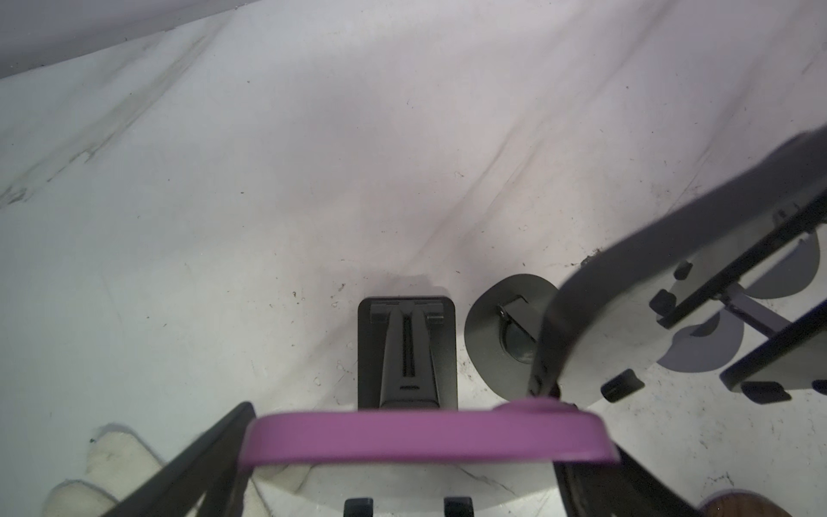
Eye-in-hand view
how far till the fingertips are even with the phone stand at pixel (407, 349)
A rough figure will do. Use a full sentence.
Along the tool axis, the phone stand at pixel (407, 349) sits beyond the tool tip by 6 centimeters.

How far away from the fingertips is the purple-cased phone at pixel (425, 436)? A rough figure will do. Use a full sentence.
From the end effector fingertips to the purple-cased phone at pixel (425, 436) it is 5 centimeters.

